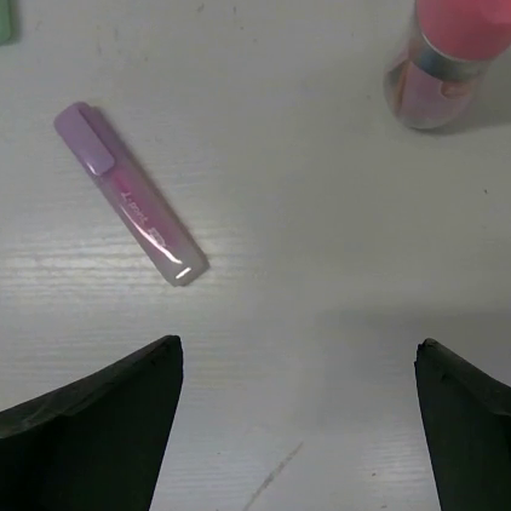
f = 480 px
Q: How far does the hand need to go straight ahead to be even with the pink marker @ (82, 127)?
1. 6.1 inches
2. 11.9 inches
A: 1
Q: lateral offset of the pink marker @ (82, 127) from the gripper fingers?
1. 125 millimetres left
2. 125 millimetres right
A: 1
